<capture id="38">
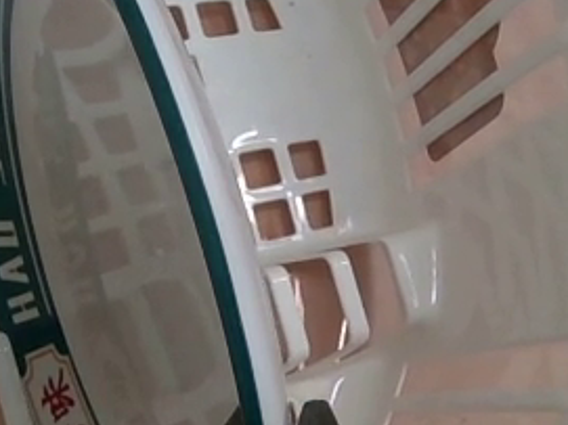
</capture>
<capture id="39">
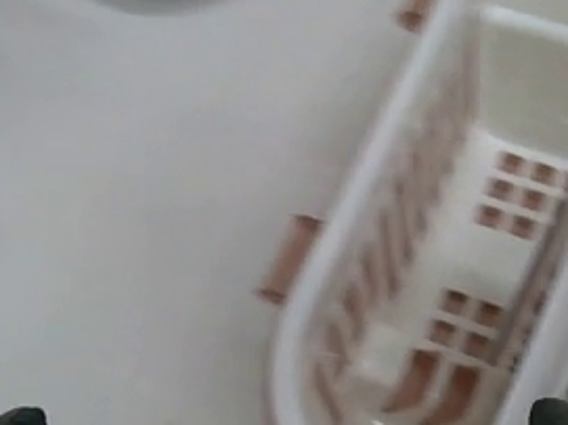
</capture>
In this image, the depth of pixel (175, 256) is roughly 56 cm.
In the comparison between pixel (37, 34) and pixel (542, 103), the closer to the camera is pixel (542, 103).
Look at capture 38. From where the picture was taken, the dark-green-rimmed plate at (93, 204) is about 21 cm away.
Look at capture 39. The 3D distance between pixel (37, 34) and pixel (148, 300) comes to 25 cm.
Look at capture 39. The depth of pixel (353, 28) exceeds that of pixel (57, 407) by 12 cm.
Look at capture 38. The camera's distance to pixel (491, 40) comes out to 28 cm.
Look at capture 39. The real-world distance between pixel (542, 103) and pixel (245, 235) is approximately 21 cm.
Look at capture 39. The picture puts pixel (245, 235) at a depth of 56 cm.
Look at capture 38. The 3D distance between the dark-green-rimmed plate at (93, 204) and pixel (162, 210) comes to 3 cm.
